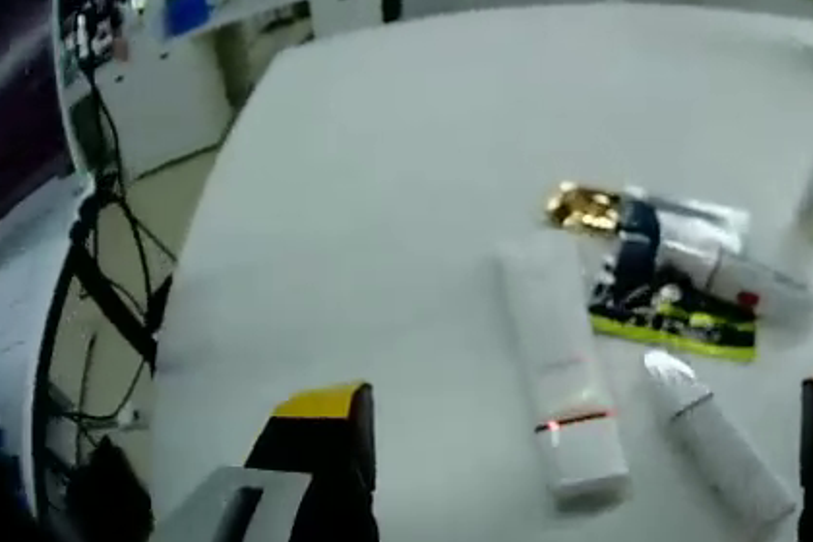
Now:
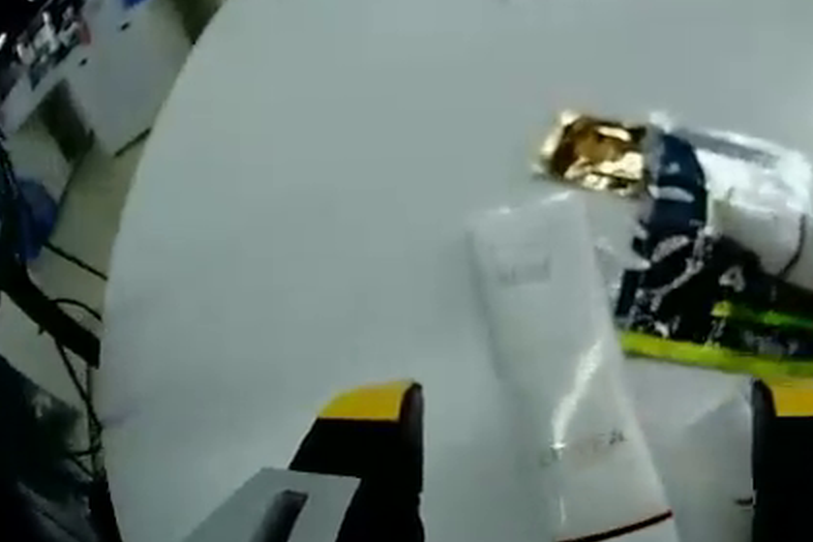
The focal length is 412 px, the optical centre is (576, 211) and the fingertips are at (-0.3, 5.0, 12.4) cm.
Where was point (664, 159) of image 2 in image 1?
[632, 216]
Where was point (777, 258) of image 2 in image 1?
[701, 277]
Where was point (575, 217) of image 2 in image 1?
[567, 249]
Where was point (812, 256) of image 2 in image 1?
[725, 275]
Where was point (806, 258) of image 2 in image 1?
[720, 276]
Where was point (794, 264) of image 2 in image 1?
[712, 280]
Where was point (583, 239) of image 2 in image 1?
[571, 261]
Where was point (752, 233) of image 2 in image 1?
[684, 261]
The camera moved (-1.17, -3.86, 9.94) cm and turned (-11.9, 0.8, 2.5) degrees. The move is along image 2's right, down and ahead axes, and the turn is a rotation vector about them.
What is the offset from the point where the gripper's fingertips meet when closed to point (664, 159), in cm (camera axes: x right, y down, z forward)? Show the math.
Same point in image 1: (632, 216)
Lens distortion: small
Corrected for the turn = (632, 216) rotated by (11.9, -0.8, -2.5) degrees = (625, 127)
Disparity in x = 625 - 664 = -39 px
Pixels from centre = 625 - 576 = 49 px
Depth = (focal length * move right - pixels from centre * move ahead) / disparity = (412 * (-1.17) - 49 * 9.94) / (-39) = (-482.04 - 487.06) / (-39) = -969.1 / (-39) = 24.8 cm
Right of the camera = (x - centre x) * depth / focal length = (664 - 576) * 24.8 / 412 = 5.3 cm
Down from the camera = (y - centre y) * depth / focal length = (159 - 211) * 24.8 / 412 = -3.1 cm
From the fingertips = (right, down, depth) - fingertips = (5.3, -3.1, 24.8) - (-0.3, 5.0, 12.4) = (5.6, -8.1, 12.4) cm
If I closed now, would that point be between the fingertips? no
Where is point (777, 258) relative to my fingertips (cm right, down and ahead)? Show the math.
Same point in image 1: (701, 277)
Lens distortion: too large to triangulate
Estimated depth ≈ 17.7 cm
Right of the camera ≈ 9.4 cm
Down from the camera ≈ 2.2 cm
From the fingertips = (right, down, depth) - fingertips = (9.4, 2.2, 17.7) - (-0.3, 5.0, 12.4) = (9.7, -2.8, 5.3) cm
If I closed now, would that point be between the fingertips? no
